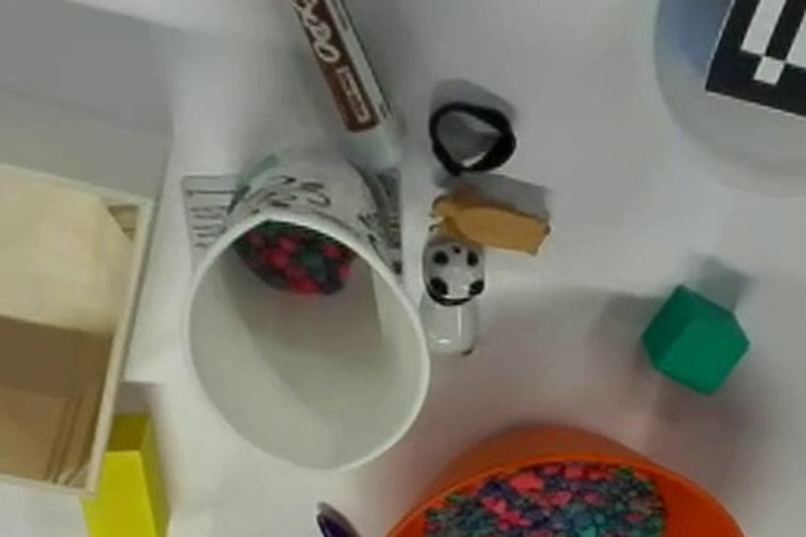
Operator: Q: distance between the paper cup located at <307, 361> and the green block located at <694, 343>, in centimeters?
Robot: 16.2
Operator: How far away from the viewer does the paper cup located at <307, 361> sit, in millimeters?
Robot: 509
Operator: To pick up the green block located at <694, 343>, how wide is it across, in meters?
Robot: 0.040
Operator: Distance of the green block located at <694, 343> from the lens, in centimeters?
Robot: 55.7
